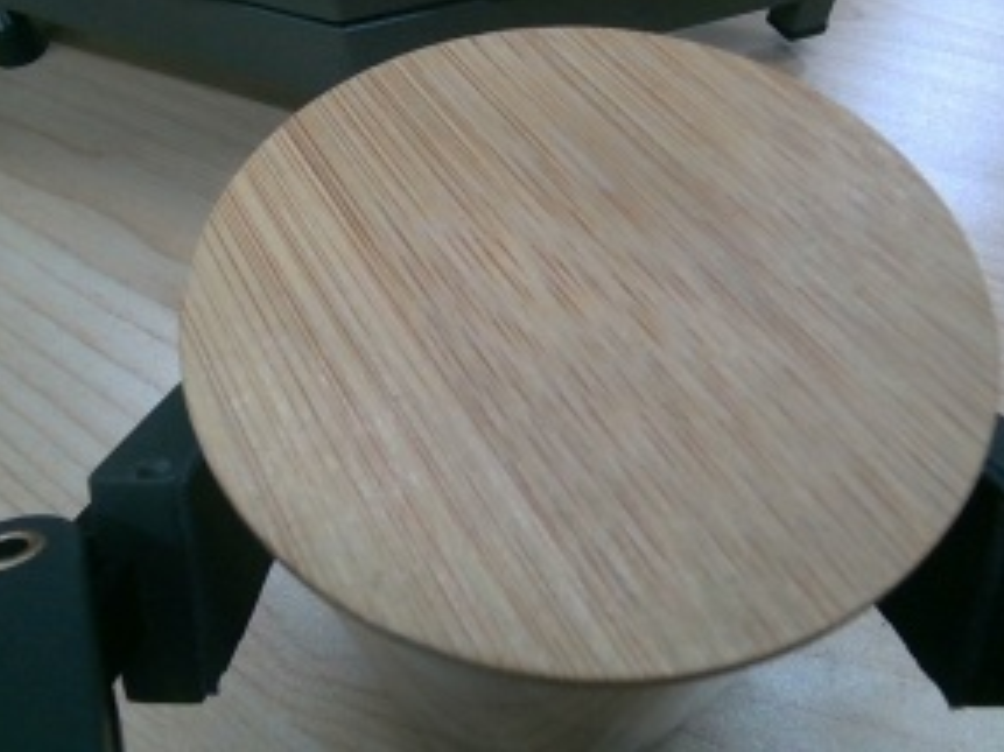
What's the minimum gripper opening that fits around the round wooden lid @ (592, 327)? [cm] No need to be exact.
7 centimetres or so.
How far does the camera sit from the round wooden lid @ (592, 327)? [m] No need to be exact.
Maybe 0.07 metres.
